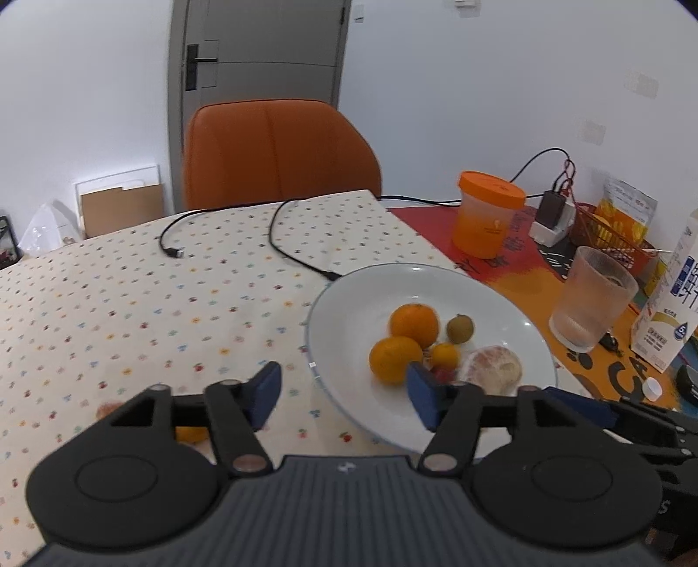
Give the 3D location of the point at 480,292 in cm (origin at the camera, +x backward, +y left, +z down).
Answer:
(-30.6, -13.4, 0.1)

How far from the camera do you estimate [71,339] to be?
22.6 cm

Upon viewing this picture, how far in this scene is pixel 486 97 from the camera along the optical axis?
797 mm

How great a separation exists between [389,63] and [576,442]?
146.9 cm

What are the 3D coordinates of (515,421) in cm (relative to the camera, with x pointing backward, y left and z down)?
(-7.3, -4.5, 3.5)

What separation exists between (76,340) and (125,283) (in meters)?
0.093

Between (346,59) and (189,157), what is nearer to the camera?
(189,157)

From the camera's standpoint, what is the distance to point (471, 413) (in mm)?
80

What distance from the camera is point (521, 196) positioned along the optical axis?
388mm

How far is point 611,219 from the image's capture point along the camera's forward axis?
524mm

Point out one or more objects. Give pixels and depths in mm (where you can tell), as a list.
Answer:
- black cable (331, 275)
- orange chair (279, 153): 634 mm
- white plate (349, 297): 283 mm
- small yellow-orange fruit (445, 356): 232 mm
- milk carton (672, 305)
- orange-lidded tub (487, 214): 404 mm

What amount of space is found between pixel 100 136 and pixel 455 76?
154.0 centimetres

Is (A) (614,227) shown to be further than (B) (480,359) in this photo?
Yes

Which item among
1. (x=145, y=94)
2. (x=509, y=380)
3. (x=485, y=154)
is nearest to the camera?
(x=509, y=380)

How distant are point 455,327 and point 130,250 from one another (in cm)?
39.6

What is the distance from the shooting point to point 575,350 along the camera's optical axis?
0.301 m

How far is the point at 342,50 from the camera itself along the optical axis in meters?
1.362

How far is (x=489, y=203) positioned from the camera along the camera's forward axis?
1.284 feet
